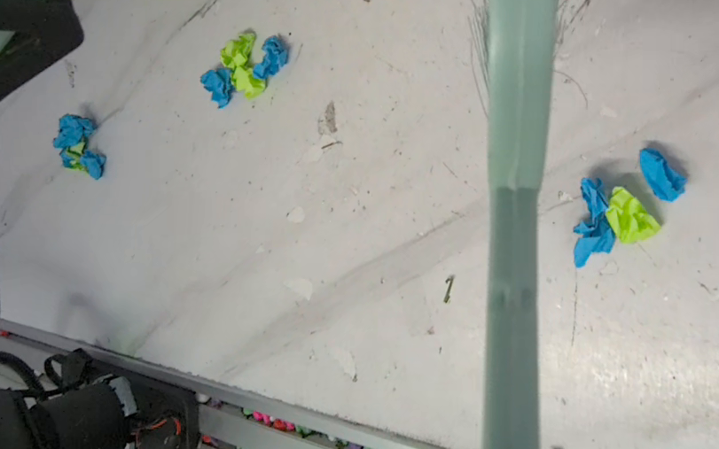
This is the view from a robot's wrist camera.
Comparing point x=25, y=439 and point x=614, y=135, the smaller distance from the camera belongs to point x=614, y=135.
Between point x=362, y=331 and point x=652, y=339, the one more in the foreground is point x=652, y=339.
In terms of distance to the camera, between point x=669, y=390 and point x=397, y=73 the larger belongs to point x=397, y=73.
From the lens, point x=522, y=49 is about 3.2 inches away.
